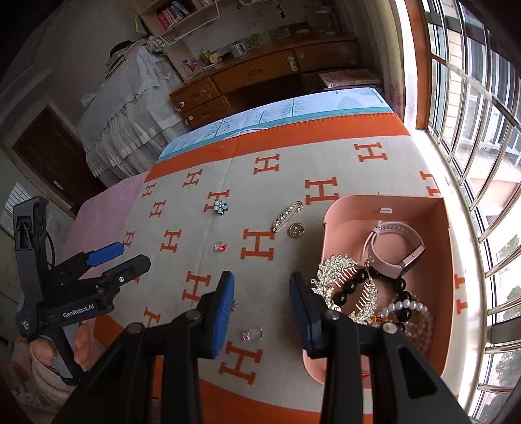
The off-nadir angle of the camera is 42 deg.
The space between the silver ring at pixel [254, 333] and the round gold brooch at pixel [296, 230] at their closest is 4.5 in.
